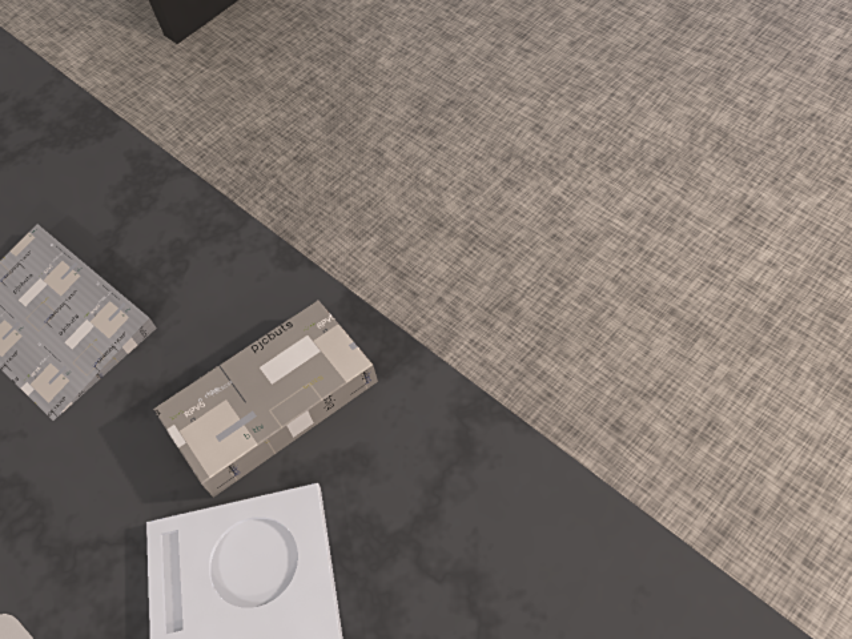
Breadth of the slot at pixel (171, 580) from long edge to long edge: 1.0 cm
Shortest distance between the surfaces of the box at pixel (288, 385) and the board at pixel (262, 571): 0.9 cm
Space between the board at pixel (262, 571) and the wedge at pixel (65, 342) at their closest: 10.1 cm
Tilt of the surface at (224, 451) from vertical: 90°
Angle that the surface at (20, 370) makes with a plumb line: 81°
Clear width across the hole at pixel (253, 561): 4.9 cm
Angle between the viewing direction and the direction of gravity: 31°
